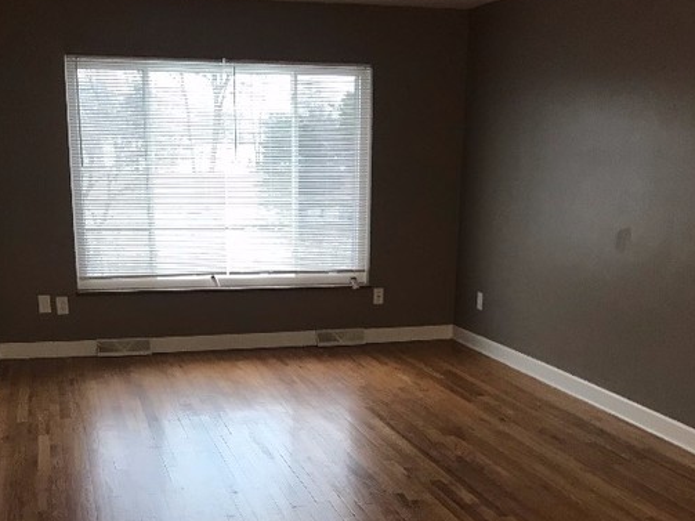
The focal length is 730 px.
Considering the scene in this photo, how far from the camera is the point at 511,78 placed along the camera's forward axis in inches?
188

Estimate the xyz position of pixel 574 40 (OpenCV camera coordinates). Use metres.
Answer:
(1.28, -1.24, 4.19)

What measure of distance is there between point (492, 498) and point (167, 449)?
4.84ft

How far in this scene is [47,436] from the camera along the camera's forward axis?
349 centimetres

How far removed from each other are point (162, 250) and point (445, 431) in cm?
234

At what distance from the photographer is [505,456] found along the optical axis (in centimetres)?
341

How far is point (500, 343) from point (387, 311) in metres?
0.88

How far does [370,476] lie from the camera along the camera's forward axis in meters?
3.16

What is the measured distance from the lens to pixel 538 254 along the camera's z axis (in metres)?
4.59

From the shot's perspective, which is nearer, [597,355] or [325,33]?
[597,355]

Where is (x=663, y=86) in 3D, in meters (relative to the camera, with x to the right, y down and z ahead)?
(1.53, -0.84, 3.61)

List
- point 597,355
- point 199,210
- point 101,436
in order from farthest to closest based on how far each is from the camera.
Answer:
point 199,210
point 597,355
point 101,436

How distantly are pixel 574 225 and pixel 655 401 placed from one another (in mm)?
1074

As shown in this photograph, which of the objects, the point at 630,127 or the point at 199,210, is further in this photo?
the point at 199,210

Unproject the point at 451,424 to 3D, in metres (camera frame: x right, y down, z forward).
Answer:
(0.53, 0.85, 3.80)

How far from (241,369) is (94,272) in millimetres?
1202

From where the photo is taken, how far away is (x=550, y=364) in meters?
4.52

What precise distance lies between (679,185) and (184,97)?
3.02m

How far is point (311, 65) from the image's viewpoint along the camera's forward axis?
4979 millimetres

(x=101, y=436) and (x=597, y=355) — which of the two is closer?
(x=101, y=436)

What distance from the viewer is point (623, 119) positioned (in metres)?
3.87

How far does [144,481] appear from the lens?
119 inches

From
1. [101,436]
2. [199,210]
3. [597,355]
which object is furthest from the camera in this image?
[199,210]
